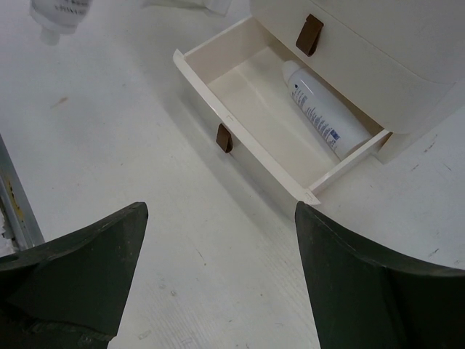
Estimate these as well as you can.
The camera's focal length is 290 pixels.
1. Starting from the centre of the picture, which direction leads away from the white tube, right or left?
left
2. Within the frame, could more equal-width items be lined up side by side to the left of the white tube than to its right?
yes
